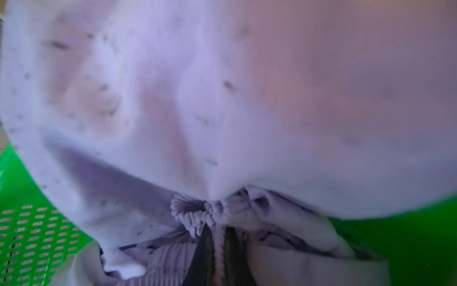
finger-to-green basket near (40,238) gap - 23 cm
